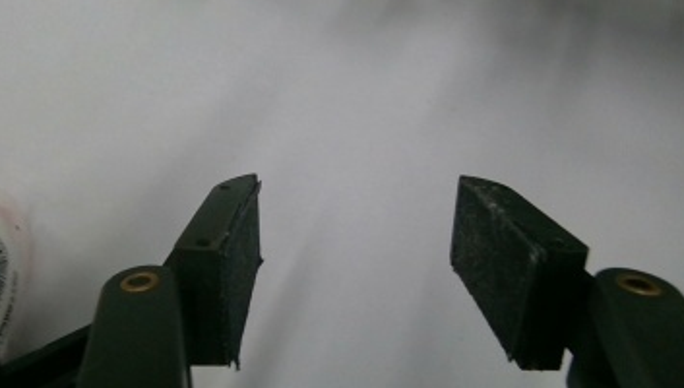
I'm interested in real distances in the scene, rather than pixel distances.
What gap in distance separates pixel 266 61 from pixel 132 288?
0.529 ft

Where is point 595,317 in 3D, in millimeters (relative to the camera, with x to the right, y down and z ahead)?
(41, 20, 70)

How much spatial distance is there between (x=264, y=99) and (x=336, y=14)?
71 mm

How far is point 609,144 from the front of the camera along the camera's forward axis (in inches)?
9.18

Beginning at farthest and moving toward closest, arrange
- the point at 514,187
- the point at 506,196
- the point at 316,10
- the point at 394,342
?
the point at 316,10 → the point at 514,187 → the point at 394,342 → the point at 506,196

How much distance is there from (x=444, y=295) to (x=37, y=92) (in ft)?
0.638

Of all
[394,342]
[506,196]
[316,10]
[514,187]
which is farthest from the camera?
[316,10]

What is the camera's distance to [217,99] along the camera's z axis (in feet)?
0.628

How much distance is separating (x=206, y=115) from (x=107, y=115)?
42 mm

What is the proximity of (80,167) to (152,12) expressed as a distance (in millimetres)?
90

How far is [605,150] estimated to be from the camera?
23.1 cm

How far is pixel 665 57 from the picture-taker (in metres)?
0.273

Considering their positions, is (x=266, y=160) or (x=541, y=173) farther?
(x=541, y=173)

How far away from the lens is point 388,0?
242 millimetres

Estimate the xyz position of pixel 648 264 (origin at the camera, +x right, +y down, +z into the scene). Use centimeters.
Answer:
(14.5, 3.4, 20.7)

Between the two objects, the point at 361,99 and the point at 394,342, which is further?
the point at 361,99

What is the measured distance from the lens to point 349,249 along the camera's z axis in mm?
176

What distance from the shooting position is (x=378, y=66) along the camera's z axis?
221 millimetres

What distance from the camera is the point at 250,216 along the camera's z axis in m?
0.096

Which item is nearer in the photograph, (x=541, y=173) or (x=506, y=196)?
(x=506, y=196)

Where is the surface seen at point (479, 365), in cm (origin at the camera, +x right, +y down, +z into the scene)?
(5.4, 6.8, 16.8)

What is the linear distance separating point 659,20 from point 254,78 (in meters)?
0.268

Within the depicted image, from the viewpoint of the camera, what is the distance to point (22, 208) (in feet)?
0.502
